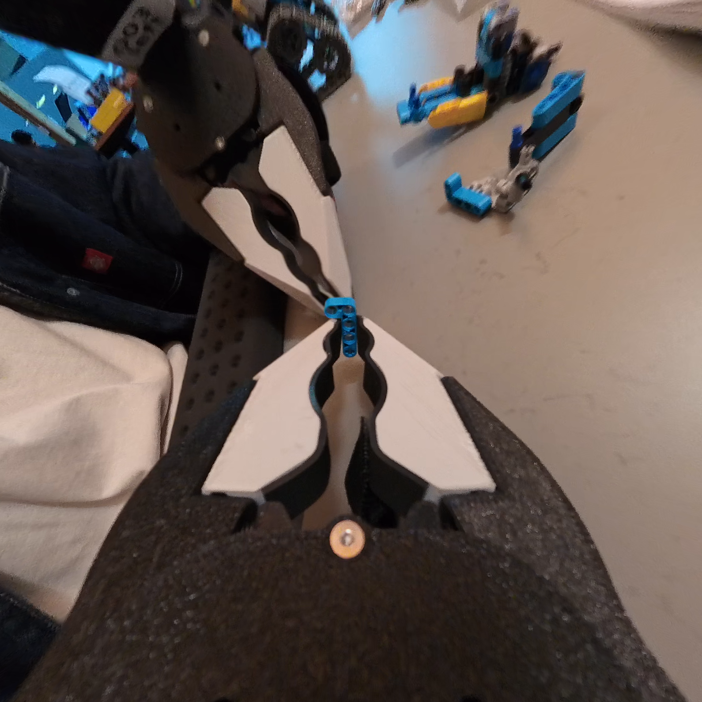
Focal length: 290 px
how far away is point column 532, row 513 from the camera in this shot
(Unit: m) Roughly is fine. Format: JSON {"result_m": 0.06}
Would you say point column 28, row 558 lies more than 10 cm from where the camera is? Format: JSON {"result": true}
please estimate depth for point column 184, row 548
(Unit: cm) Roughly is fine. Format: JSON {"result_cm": 5}
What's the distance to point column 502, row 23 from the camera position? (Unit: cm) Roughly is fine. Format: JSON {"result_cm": 17}
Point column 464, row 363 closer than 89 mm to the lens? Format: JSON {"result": false}
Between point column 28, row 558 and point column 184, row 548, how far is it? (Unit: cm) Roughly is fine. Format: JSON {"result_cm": 28}
